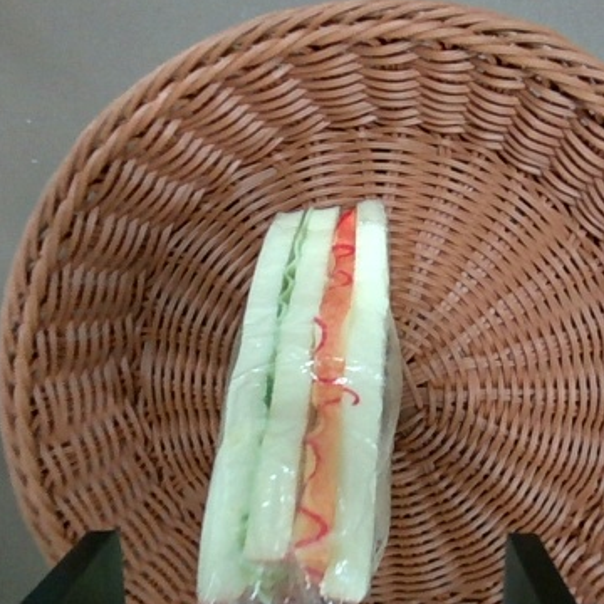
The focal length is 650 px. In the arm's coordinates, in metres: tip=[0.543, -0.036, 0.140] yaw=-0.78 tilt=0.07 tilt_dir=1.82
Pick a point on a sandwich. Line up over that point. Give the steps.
Sandwich: at (302, 447)
Going straight down, the gripper lands at: (327, 510)
Gap right in the image ~ -0.008 m
Gap up in the image ~ 0.015 m
Image right, in the arm's axes = (cos(yaw), sin(yaw)) = (cos(-0.78), sin(-0.78)) = (0.711, -0.703)
Image up, in the arm's axes = (-sin(yaw), cos(yaw)) = (0.703, 0.711)
Move = gap right * image right + gap up * image up = -0.008 * (0.711, -0.703) + 0.015 * (0.703, 0.711) = (0.005, 0.016) m
Goal = tip + move = (0.543, -0.036) + (0.005, 0.016) = (0.548, -0.020) m
Length of the move = sqrt(0.005**2 + 0.016**2) = 0.017 m
Lined up to begin with (within 0.02 m)? 0.017 < 0.02, so yes
